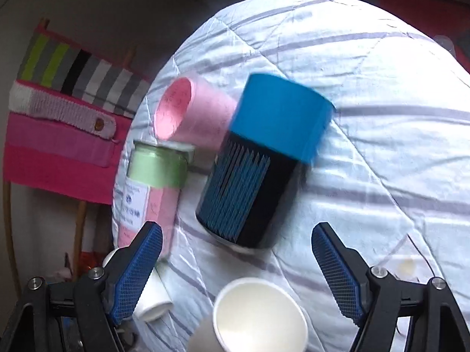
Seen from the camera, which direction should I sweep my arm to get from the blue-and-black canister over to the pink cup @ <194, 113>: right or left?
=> Left
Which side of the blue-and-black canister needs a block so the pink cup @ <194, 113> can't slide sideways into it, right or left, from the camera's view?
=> Left
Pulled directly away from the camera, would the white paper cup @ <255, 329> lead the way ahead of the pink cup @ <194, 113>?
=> No
